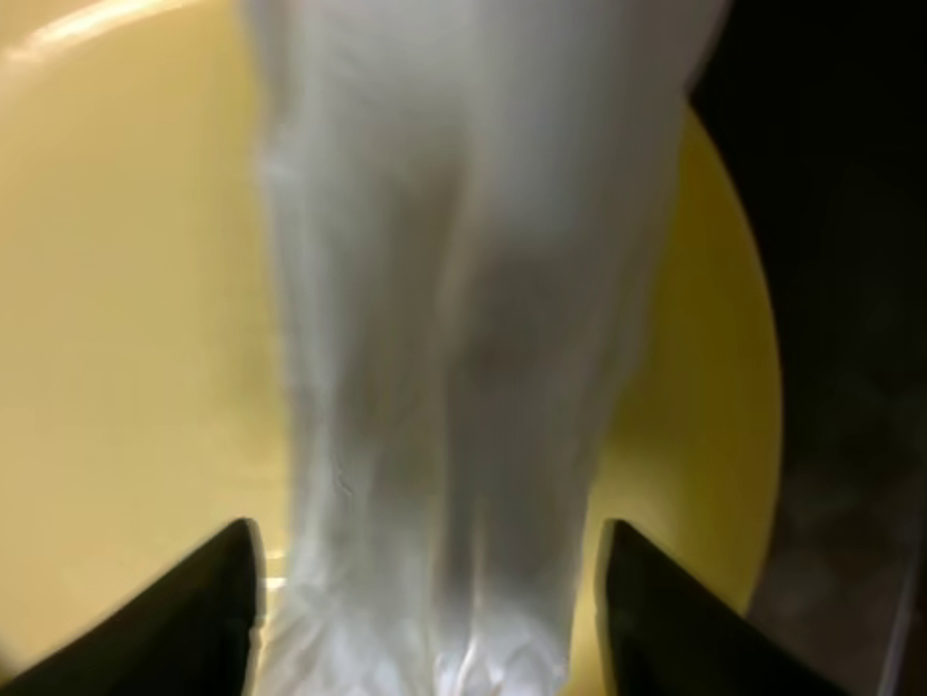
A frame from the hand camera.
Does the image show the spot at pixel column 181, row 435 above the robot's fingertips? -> Yes.
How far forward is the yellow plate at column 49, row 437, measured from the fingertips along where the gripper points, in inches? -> 1.6 inches.
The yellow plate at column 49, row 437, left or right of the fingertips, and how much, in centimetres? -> Left by 7.9 centimetres.
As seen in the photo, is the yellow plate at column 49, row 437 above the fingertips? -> Yes.
